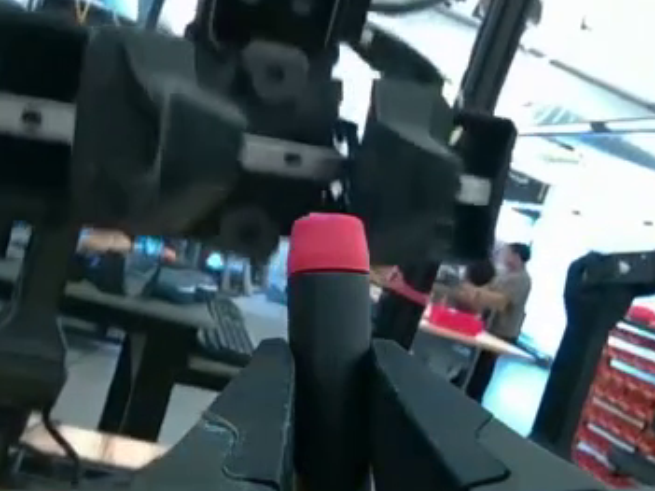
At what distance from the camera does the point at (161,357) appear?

112.1 centimeters

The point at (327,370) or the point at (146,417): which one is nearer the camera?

the point at (327,370)

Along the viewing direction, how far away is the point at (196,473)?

6.0 centimeters

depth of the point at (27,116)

17.2 centimeters

